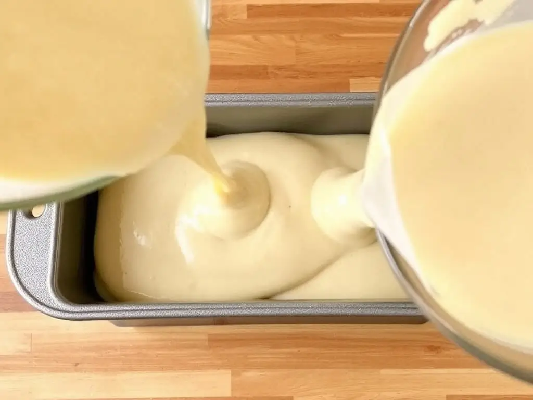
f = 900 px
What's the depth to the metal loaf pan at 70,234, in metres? I'd say 0.52 m.
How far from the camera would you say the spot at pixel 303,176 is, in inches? The depth is 21 in.
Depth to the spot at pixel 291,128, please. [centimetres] 55 cm or so.
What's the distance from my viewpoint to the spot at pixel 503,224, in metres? Looks like 0.44 m.
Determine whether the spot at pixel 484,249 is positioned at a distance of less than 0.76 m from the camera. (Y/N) Y
